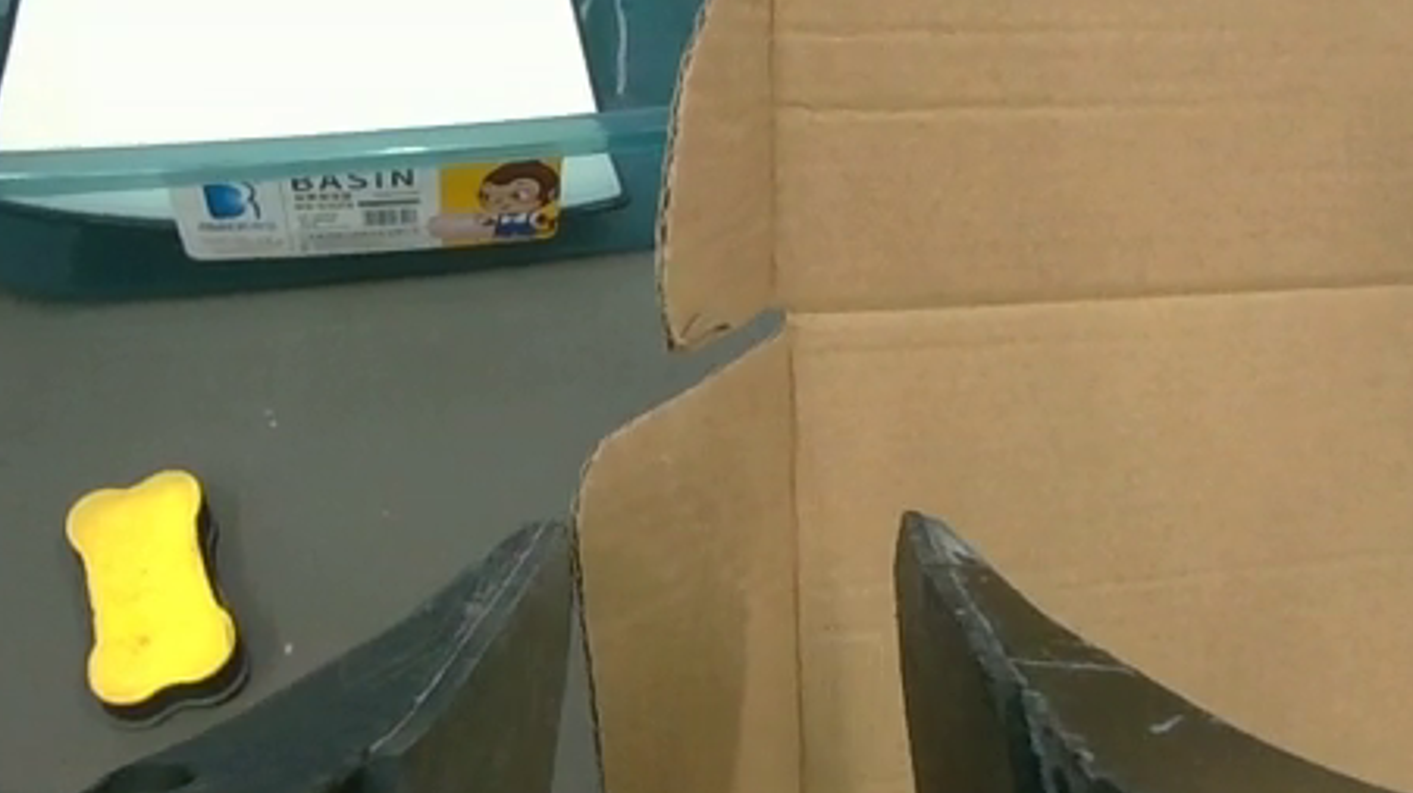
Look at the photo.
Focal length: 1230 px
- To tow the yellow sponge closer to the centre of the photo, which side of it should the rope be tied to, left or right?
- right
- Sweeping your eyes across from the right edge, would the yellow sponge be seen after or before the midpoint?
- after
